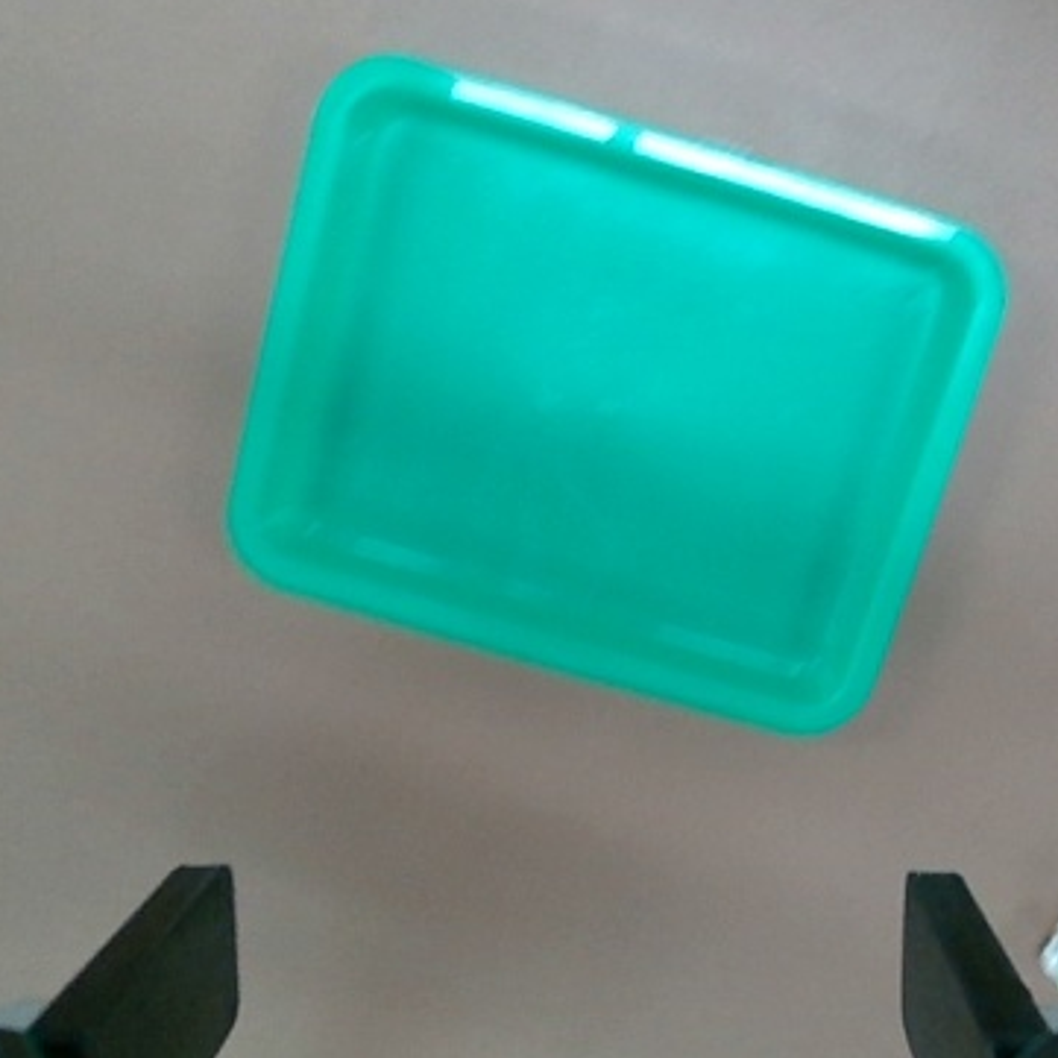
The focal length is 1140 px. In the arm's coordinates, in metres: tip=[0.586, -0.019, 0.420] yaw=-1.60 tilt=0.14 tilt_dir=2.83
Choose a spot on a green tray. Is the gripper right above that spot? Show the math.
Green tray: pixel (613, 397)
Where the gripper would land: (657, 402)
Offset right in the picture ≈ -0.022 m
Offset up in the picture ≈ 0.003 m
Picture right, in the arm's axes = (cos(yaw), sin(yaw)) = (cos(-1.60), sin(-1.60)) = (-0.029, -1.000)
Picture up, in the arm's axes = (-sin(yaw), cos(yaw)) = (1.000, -0.029)
Move = offset right × picture right + offset up × picture up = -0.022 × (-0.029, -1.000) + 0.003 × (1.000, -0.029) = (0.004, 0.022) m
New position = tip + move = (0.586, -0.019) + (0.004, 0.022) = (0.590, 0.003) m
Length of the move = √(0.004² + 0.022²) = 0.022 m
Lined up (within 0.02 m)? 0.022 ≥ 0.02, so no
